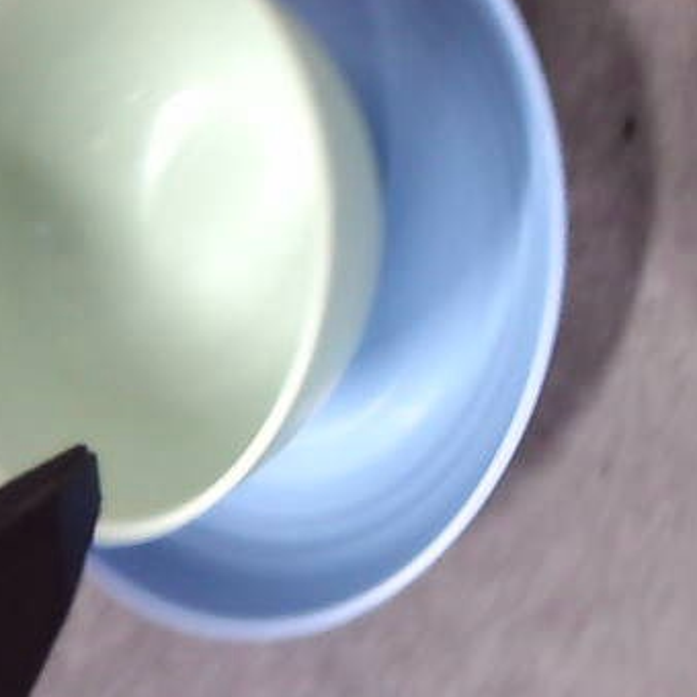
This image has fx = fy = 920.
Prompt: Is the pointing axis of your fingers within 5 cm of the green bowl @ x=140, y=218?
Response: No

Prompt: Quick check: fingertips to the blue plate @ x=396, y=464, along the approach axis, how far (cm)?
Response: ~9.8 cm

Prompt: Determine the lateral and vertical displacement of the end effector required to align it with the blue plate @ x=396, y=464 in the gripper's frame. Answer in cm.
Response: 0.9 cm to the left, 6.5 cm down

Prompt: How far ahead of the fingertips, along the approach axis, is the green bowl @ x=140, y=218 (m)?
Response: ~0.157 m

